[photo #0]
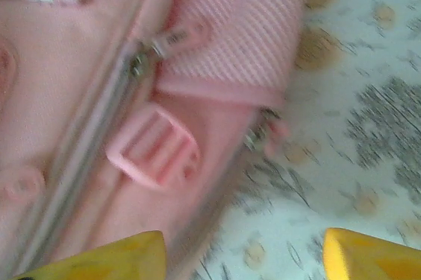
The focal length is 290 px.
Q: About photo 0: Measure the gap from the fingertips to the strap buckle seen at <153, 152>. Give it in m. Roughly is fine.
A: The separation between the fingertips and the strap buckle seen at <153, 152> measures 0.06 m.
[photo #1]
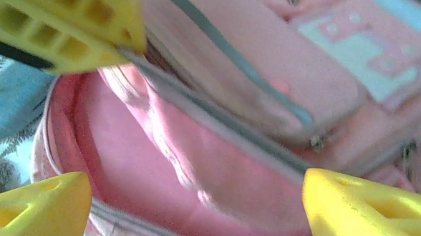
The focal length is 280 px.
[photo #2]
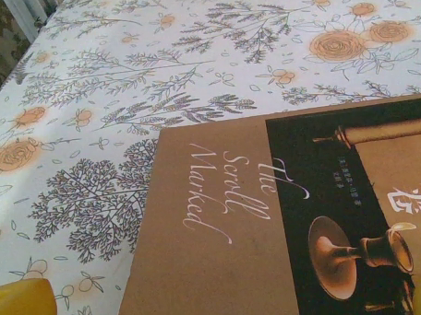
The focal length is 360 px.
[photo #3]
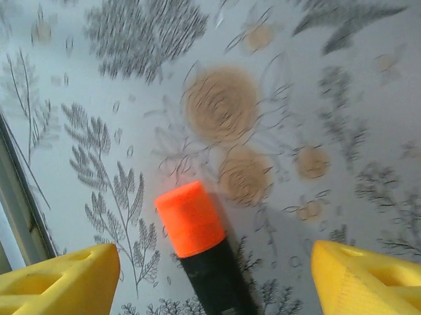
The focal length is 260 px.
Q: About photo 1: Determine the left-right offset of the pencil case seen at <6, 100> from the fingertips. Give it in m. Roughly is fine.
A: The left/right displacement of the pencil case seen at <6, 100> relative to the tool tip is 0.19 m left.
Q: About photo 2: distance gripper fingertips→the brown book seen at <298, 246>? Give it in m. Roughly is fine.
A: Straight-line range from the fingertips to the brown book seen at <298, 246>: 0.06 m.
